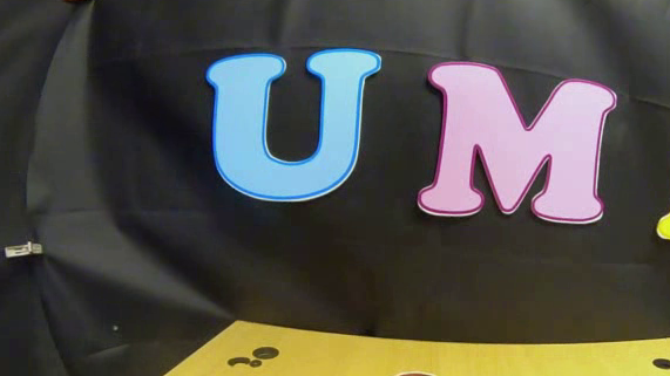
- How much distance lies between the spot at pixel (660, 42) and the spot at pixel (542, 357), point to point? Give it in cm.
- 80.5 cm
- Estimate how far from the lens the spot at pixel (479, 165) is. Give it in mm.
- 644 mm
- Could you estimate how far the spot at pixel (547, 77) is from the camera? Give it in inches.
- 23.3 in
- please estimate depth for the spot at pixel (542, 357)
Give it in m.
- 0.577 m
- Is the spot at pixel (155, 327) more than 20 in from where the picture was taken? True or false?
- true
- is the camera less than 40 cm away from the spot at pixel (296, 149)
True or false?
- false
